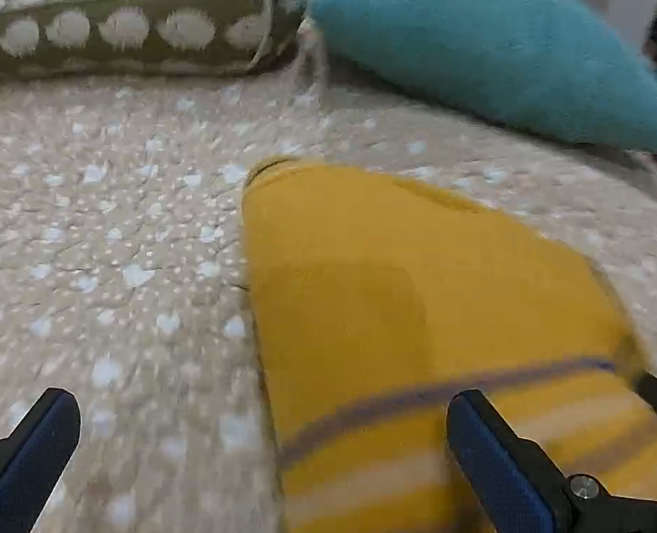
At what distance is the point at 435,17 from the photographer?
0.29m

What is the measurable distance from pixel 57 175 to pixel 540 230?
34.6 centimetres

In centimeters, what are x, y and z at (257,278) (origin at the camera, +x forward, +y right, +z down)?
(17.9, -2.9, 0.5)

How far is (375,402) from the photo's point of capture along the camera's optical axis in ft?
0.43

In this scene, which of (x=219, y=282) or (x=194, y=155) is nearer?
(x=219, y=282)

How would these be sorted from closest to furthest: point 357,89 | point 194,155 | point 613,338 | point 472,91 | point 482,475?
point 482,475
point 613,338
point 194,155
point 472,91
point 357,89

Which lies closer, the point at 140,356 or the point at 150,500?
the point at 150,500

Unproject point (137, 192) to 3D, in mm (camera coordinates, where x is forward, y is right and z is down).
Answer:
(249, -117, -46)

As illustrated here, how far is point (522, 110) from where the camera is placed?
0.34 m

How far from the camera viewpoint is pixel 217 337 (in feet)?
0.64

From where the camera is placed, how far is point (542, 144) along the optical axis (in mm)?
354

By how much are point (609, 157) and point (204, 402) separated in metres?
0.47

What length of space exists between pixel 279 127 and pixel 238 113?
0.04m

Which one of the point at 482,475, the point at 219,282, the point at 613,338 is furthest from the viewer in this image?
the point at 219,282

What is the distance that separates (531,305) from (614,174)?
32.8 centimetres

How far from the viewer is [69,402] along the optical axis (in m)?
0.10

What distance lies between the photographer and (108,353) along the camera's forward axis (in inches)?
7.03

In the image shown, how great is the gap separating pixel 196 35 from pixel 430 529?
345mm

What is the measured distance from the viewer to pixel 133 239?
8.84 inches

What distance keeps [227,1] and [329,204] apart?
21.4cm

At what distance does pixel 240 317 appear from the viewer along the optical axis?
20.6cm

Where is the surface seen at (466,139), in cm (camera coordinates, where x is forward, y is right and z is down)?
(33.3, 11.4, -10.2)
